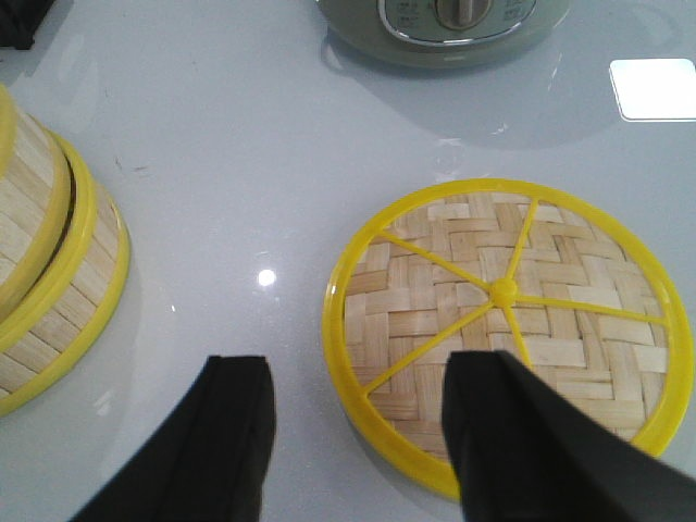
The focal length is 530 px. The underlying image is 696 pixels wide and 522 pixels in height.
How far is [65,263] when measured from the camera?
0.33 metres

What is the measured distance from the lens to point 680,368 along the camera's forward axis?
311mm

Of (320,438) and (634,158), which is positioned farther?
(634,158)

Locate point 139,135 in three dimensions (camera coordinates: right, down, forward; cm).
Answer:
(-18.5, -10.2, 48.7)

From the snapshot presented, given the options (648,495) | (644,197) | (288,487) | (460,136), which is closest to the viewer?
(648,495)

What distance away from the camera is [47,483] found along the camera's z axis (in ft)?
1.07

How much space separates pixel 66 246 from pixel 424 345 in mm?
228

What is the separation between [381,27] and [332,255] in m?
0.20

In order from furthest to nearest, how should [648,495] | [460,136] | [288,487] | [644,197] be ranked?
[460,136] → [644,197] → [288,487] → [648,495]

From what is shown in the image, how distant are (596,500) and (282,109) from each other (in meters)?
0.46

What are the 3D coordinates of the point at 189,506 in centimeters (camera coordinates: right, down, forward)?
(-2.0, 3.3, 6.9)

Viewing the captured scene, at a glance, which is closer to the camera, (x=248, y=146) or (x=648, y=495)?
(x=648, y=495)

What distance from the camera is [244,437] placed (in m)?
0.08

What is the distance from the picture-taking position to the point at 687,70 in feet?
1.56

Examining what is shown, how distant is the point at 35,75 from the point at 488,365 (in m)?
0.59

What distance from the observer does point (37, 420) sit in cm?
34.9

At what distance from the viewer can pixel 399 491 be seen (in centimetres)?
30.9

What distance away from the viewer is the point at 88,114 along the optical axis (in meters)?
0.51

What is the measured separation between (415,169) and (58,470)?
32.7cm

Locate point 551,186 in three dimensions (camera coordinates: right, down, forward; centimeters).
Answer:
(16.1, -4.8, 41.8)

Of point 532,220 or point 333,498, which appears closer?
point 333,498

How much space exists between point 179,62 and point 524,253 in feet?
1.28

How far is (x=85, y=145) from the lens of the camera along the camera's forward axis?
486 mm
